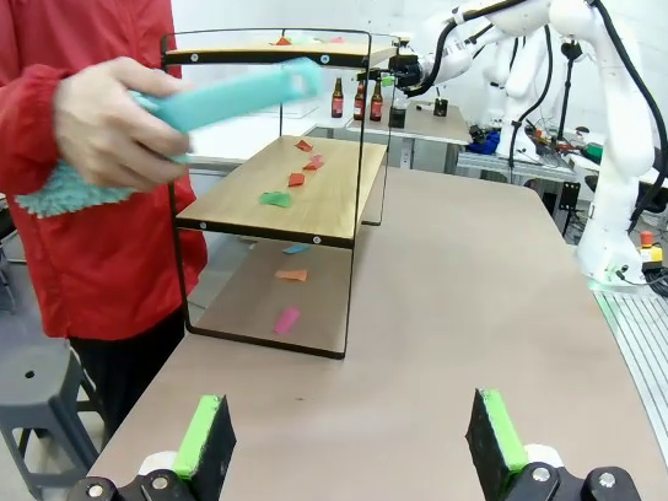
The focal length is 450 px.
> Let me know the depth of the shelf at (x=284, y=190).
21.9 inches.
> The spot at pixel (x=484, y=311) — depth?
24.6 inches.
> Is the spot at pixel (x=25, y=285) located more distant from the camera compared to the spot at pixel (x=248, y=129)? (yes/no)
Yes.
